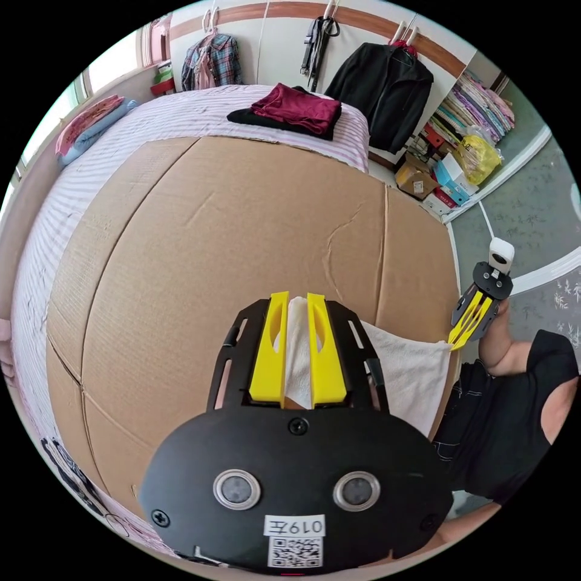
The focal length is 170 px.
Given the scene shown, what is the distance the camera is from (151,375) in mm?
224

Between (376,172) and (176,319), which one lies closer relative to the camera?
(176,319)

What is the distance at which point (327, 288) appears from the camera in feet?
1.020

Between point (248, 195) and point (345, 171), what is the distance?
0.976 ft

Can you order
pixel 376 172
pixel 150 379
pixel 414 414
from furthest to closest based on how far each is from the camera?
pixel 376 172
pixel 414 414
pixel 150 379

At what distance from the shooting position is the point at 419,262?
37.0 cm

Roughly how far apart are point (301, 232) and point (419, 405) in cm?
45.9

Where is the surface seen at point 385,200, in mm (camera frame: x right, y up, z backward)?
(266, 271, -406)

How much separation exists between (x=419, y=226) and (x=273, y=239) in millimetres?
442

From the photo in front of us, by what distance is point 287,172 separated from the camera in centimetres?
37.4

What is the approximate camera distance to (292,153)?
1.314 feet

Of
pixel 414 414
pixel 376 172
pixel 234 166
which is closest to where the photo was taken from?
pixel 414 414

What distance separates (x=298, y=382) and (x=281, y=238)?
261mm

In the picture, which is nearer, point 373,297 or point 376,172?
point 373,297

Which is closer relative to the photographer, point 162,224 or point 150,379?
point 150,379

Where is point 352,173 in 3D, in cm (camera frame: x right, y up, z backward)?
(17.3, 35.4, -41.3)

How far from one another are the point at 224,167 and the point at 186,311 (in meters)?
0.376

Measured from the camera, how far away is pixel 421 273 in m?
0.363

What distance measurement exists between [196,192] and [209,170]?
0.084 m

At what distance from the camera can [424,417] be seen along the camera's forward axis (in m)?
0.261

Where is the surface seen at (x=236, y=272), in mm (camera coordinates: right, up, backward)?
(-103, 38, -293)

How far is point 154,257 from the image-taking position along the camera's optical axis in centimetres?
27.7

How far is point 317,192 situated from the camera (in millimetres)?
369
